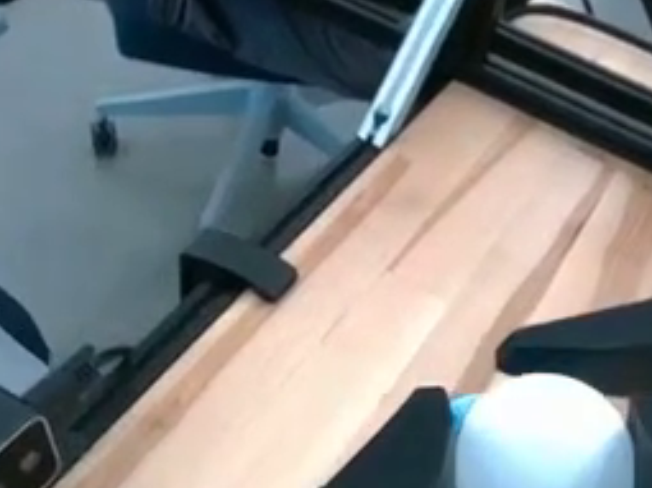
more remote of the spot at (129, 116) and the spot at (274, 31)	The spot at (129, 116).
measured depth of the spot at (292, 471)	0.39 m.
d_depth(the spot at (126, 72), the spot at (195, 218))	0.27 m.
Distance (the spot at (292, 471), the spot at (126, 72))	1.62 m.
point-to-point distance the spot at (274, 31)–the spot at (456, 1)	0.63 m.
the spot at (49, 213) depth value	1.59 m.
